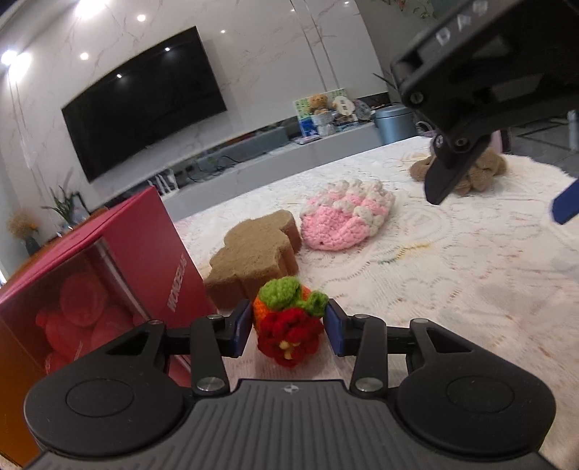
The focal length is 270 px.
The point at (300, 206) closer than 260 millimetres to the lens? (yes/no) no
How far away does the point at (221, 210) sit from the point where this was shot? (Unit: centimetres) 51.3 centimetres
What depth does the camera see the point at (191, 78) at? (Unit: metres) 1.460 metres
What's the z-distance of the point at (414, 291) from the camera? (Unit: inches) 6.7 inches
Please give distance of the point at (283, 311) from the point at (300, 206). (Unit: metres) 0.275 metres
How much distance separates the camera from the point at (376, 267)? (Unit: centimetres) 20.7 centimetres
